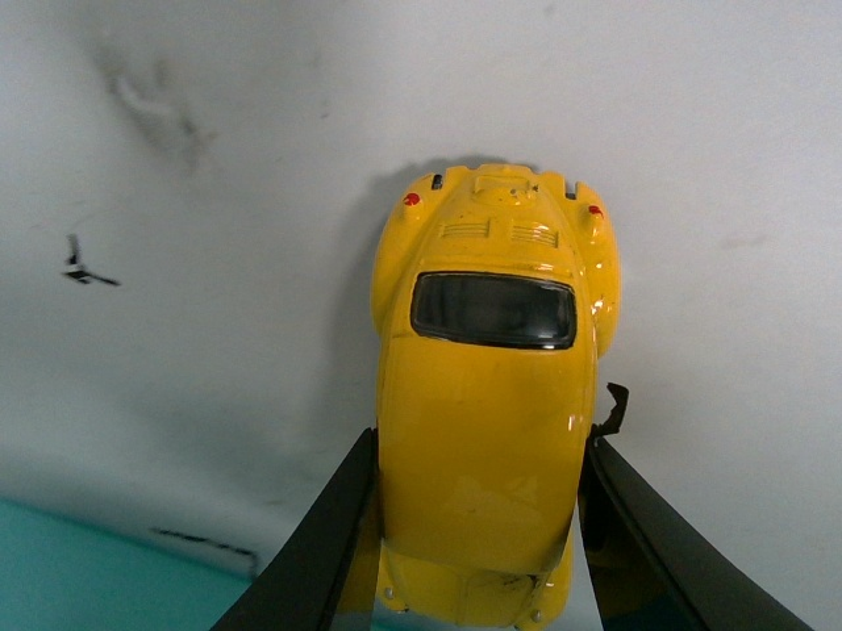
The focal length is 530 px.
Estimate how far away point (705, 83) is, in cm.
9.6
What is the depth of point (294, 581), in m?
0.064
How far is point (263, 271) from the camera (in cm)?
12.1
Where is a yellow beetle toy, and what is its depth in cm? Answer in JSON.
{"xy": [490, 396], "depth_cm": 7.8}
